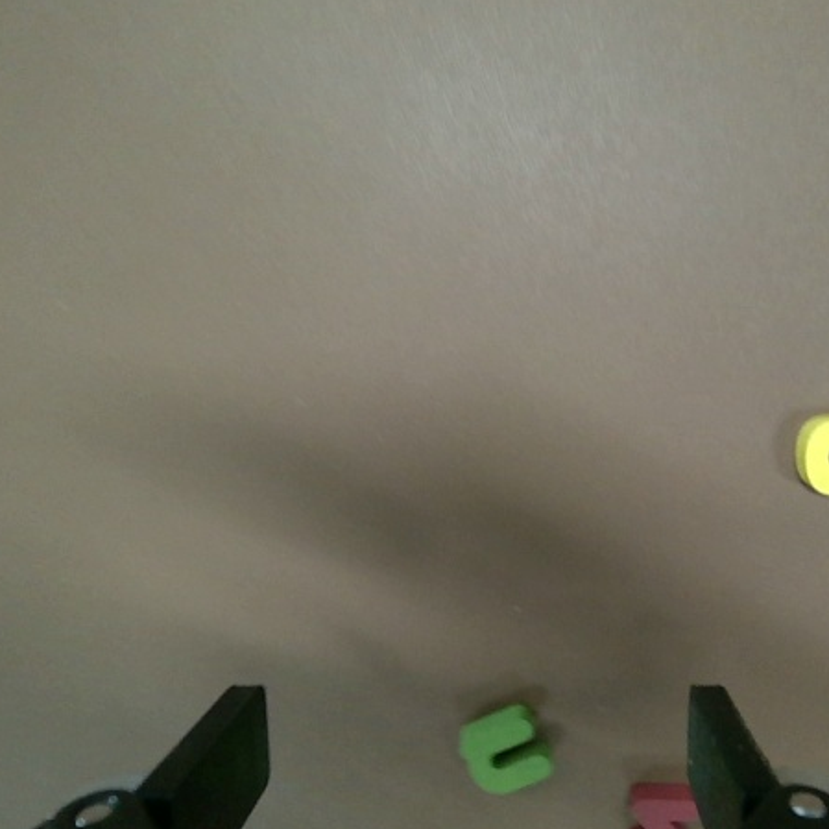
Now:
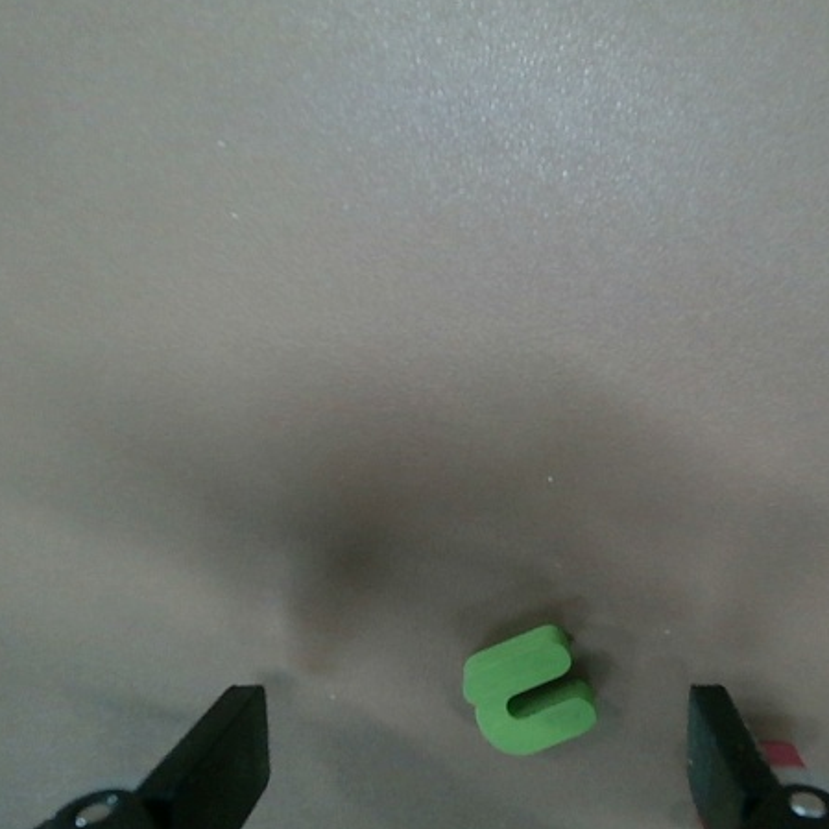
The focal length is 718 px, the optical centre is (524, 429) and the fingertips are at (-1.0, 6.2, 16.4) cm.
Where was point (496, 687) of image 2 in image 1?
[483, 747]
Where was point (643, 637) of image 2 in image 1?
[584, 713]
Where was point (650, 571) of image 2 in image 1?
[588, 669]
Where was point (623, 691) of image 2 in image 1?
[571, 750]
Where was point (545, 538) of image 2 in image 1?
[516, 646]
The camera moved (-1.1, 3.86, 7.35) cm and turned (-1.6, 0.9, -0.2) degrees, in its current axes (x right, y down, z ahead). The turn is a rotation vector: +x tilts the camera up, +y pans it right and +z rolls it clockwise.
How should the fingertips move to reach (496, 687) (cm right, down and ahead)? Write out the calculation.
Match in image 1: (483, 747)
Lens distortion: small, but the parallax is too slight for a reliable depth
Estimated depth ≈ 15.4 cm
Right of the camera = (x - centre x) × depth / focal length = (496 - 524) × 15.4 / 718 = -0.6 cm
Down from the camera = (y - centre y) × depth / focal length = (687 - 429) × 15.4 / 718 = 5.5 cm
From the fingertips = (right, down, depth) - fingertips = (-0.6, 5.5, 15.4) - (-1.0, 6.2, 16.4) = (0.4, -0.7, -1.0) cm
If I closed now, would that point be between the fingertips? yes
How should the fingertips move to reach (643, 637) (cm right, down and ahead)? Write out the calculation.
Match in image 1: (584, 713)
Lens distortion: small
With the camera's turn undone = (584, 713) rotated by (1.6, -0.9, 0.2) degrees = (571, 690)
Parallax in x = 571 - 643 = -72 px
Pixels from centre = 571 - 524 = 47 px
Depth = (focal length × move right - pixels from centre × move ahead) / parallax = (718 × (-1.1) - 47 × 7.35) / (-72) = (-789.8 - 345.45) / (-72) = -1135.25 / (-72) = 15.8 cm
Right of the camera = (x - centre x) × depth / focal length = (643 - 524) × 15.8 / 718 = 2.6 cm
Down from the camera = (y - centre y) × depth / focal length = (637 - 429) × 15.8 / 718 = 4.6 cm
From the fingertips = (right, down, depth) - fingertips = (2.6, 4.6, 15.8) - (-1.0, 6.2, 16.4) = (3.6, -1.6, -0.6) cm
If I closed now, would that point be between the fingertips? maybe
